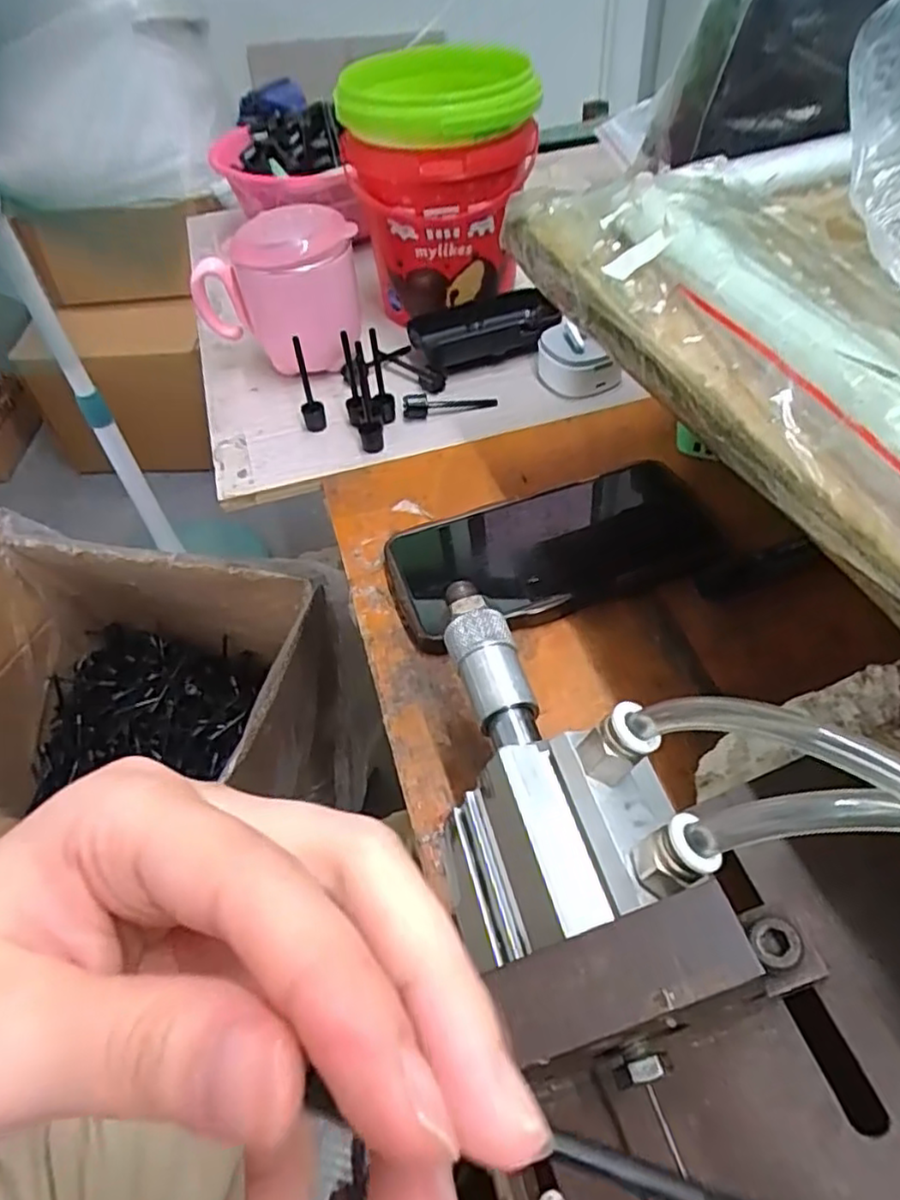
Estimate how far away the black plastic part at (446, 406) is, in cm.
45.8
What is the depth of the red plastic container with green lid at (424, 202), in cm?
48.7
